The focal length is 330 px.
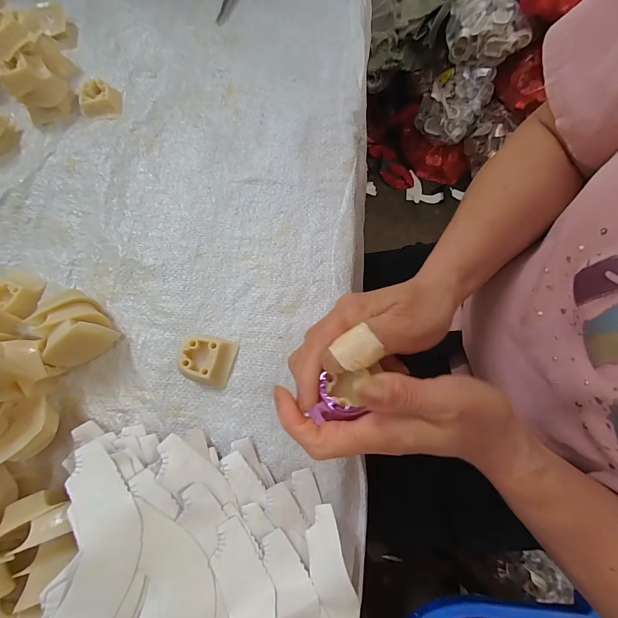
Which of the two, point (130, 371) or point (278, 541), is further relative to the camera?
point (130, 371)

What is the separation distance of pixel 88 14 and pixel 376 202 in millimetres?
886

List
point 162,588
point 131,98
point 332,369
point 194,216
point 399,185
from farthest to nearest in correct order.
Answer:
point 399,185, point 131,98, point 194,216, point 162,588, point 332,369

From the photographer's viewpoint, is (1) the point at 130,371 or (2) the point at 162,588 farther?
(1) the point at 130,371

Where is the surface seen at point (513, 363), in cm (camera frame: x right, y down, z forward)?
(15.3, 4.1, 24.8)

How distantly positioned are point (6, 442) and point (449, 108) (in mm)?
1192

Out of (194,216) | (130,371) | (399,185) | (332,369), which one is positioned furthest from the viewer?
(399,185)

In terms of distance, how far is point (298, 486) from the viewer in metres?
0.24

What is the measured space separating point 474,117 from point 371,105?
0.35m

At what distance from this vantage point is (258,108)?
35.2cm

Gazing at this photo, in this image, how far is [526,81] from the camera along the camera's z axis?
91.2 cm

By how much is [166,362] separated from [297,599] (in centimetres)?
19.3

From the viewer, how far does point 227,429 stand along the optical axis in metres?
0.26

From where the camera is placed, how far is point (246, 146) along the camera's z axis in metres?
0.34

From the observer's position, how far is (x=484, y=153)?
1026 millimetres

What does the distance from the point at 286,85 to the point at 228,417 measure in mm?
344

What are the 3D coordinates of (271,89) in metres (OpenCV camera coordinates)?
(-0.041, -0.235, 0.359)

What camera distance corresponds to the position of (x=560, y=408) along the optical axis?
8.67 inches

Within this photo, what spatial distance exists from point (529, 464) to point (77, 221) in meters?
0.40

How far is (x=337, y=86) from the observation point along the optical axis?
0.36 meters

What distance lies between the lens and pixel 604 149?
0.22 metres

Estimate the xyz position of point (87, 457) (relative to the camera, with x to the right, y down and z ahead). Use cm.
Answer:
(-14.3, 9.6, 21.1)

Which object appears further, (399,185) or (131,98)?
(399,185)
